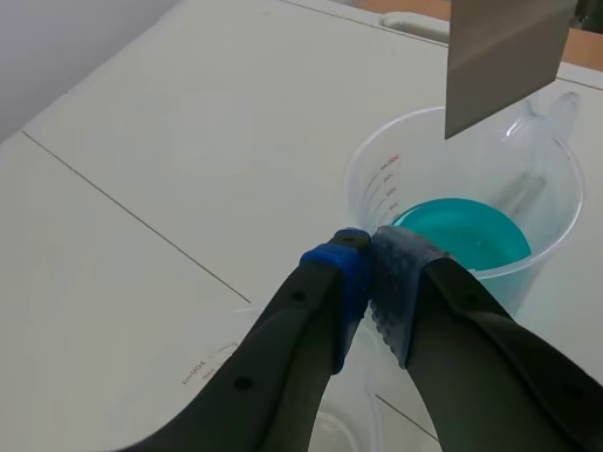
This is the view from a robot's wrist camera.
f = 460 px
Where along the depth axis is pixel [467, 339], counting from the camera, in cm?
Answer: 7.6 cm.
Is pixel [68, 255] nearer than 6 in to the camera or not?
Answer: No.
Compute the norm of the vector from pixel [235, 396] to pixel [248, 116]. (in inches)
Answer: 13.8 in.
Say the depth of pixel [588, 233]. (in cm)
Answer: 25.2 cm.
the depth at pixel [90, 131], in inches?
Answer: 17.0 in.
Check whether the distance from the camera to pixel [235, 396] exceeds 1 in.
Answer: Yes.
